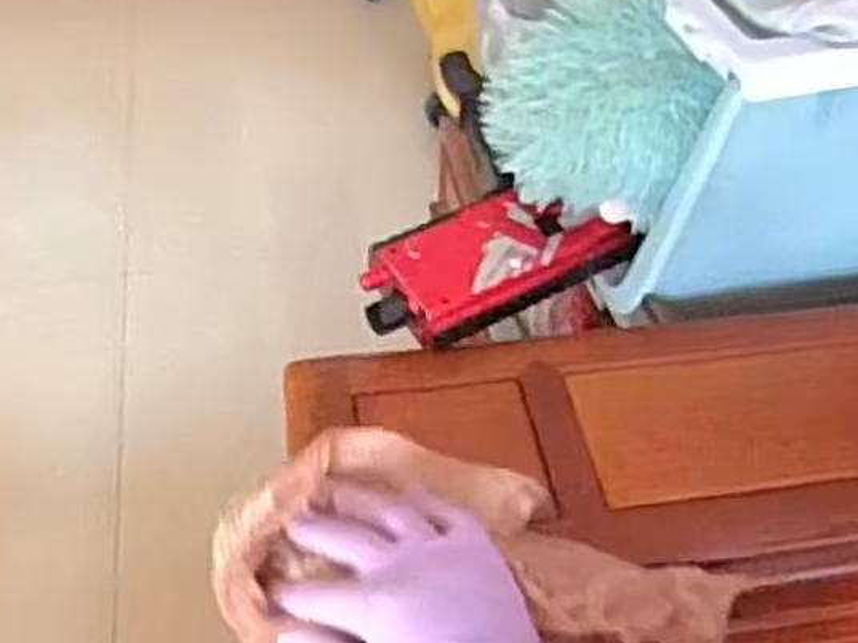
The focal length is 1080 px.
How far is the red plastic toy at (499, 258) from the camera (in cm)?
68.9
